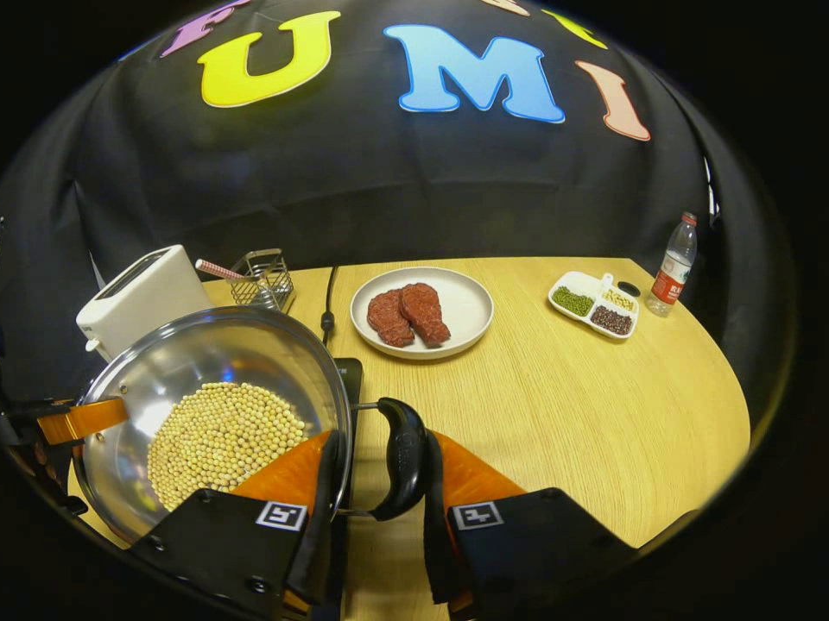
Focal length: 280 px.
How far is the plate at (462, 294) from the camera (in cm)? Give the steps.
True size ≈ 20.2 cm
Edges: (351, 313), (492, 313)
Size in pixels = 492 − 351 = 141 px
Depth = focal length × true size ÷ size in pixels = 280 × 20.2 ÷ 141 = 40.1 cm
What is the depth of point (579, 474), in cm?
17.4
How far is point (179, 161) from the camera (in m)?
0.394
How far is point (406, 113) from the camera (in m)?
0.372
